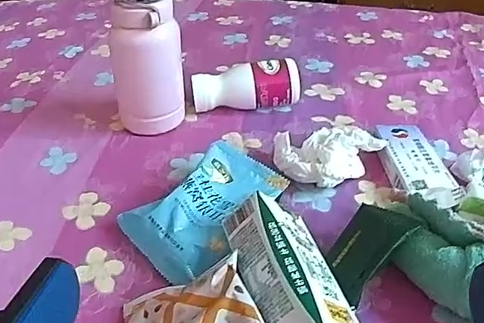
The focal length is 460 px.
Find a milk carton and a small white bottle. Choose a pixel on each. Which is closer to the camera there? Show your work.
Milk carton: at (295, 284), depth ≈ 23.6 cm
Small white bottle: at (246, 85), depth ≈ 46.0 cm
Depths: 23.6 < 46.0
Answer: milk carton
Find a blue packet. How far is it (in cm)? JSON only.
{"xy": [198, 209], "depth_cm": 32.6}
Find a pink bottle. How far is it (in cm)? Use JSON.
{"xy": [145, 52], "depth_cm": 39.4}
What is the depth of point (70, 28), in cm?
68.3
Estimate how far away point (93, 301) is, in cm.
27.8
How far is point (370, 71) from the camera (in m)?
0.579
